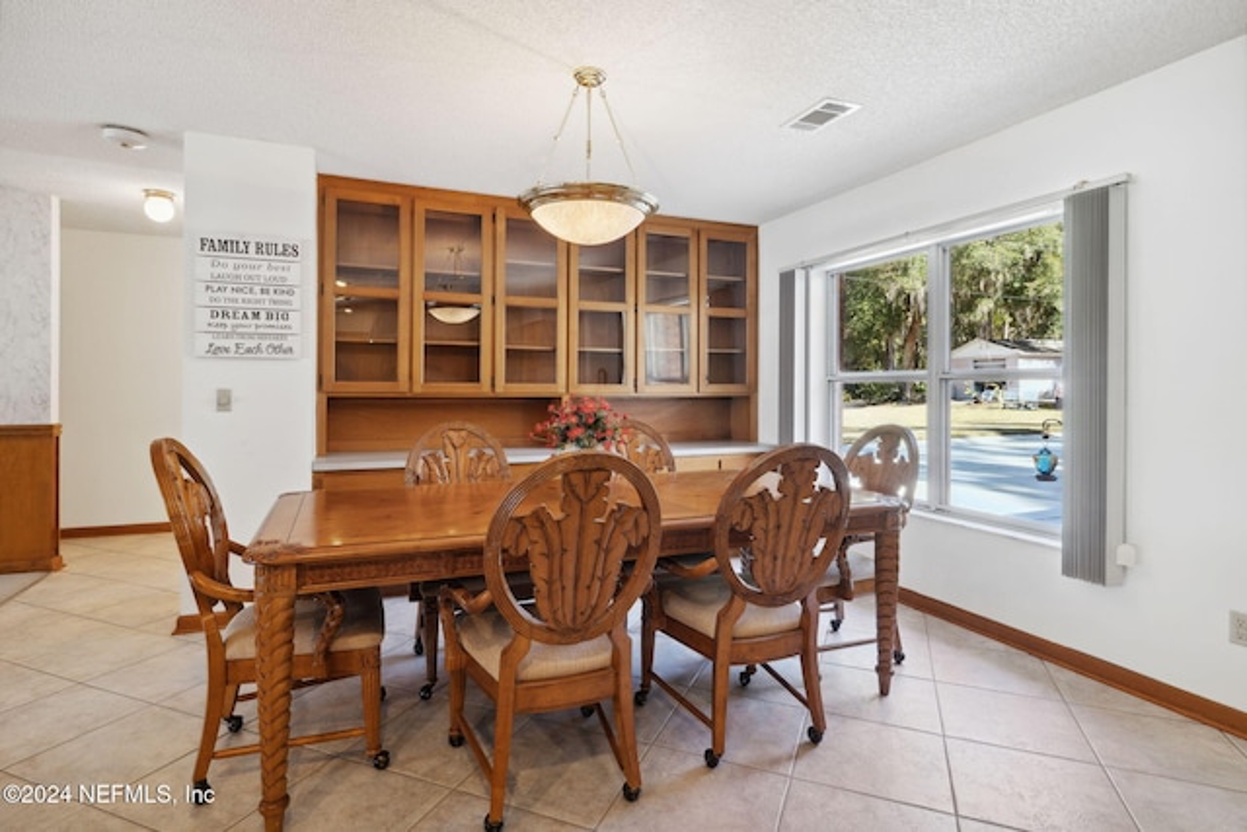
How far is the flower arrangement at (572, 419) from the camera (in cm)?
259.2
